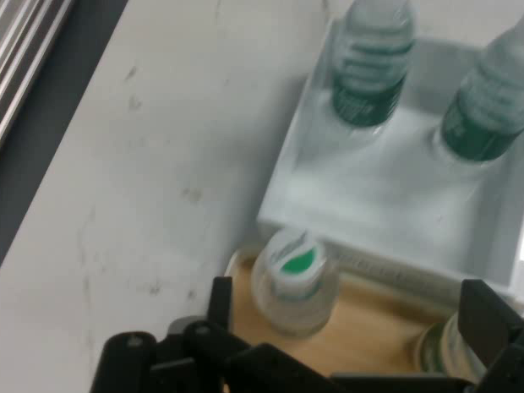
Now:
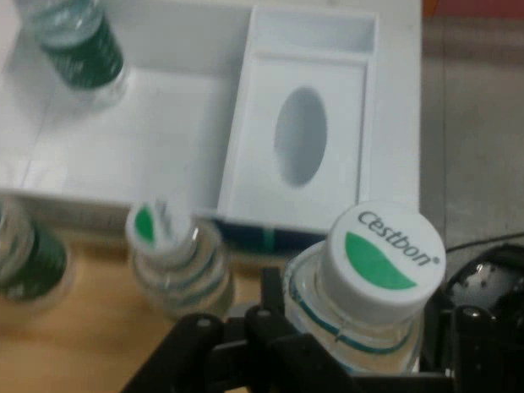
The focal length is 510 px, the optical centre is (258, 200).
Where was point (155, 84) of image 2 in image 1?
[410, 128]
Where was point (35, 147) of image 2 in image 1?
[292, 177]
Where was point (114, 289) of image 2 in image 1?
[365, 331]
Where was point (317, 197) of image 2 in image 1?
out of view
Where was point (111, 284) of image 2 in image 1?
[362, 325]
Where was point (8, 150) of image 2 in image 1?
[281, 182]
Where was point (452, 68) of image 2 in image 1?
out of view
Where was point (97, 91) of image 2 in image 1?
[363, 133]
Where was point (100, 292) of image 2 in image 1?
[352, 331]
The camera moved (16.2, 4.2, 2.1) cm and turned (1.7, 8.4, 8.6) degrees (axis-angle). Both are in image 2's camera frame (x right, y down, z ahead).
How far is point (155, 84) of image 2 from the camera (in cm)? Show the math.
Match in image 1: (410, 128)
Lens distortion: small
Corrected for the turn = (410, 128) rotated by (-1.7, -8.4, -8.6) degrees = (320, 130)
Shift in x = 320 − 155 = 165 px
Pixels from centre = 320 − 258 = 62 px
Depth = (focal length × move right − pixels from centre × move ahead) / shift = (510 × 16.2 − 62 × 2.1) / 165 = (8262 − 130.2) / 165 = 8131.8 / 165 = 49.3 cm
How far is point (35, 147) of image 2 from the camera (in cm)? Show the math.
Match in image 1: (292, 177)
Lens distortion: small
Corrected for the turn = (292, 177) rotated by (-1.7, -8.4, -8.6) degrees = (215, 193)
Shift in x = 215 − 35 = 180 px
Pixels from centre = 215 − 258 = -43 px
Depth = (focal length × move right − pixels from centre × move ahead) / shift = (510 × 16.2 − (-43) × 2.1) / 180 = (8262 − (-90.3)) / 180 = 8352.3 / 180 = 46.4 cm
